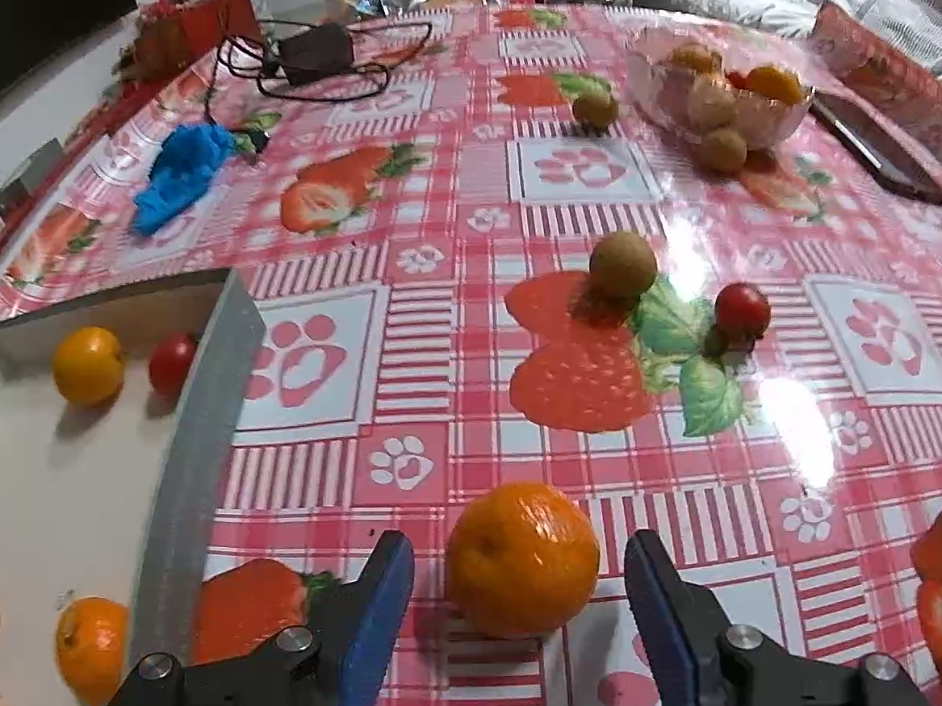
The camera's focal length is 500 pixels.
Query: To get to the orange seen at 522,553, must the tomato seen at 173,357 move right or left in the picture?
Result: right
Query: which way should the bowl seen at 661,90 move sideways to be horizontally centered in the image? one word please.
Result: left
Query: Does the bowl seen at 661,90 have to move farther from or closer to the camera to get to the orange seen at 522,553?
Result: closer
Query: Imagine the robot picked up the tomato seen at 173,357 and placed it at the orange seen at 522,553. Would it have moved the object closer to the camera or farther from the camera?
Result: closer
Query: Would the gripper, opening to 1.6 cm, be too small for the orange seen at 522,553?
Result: yep
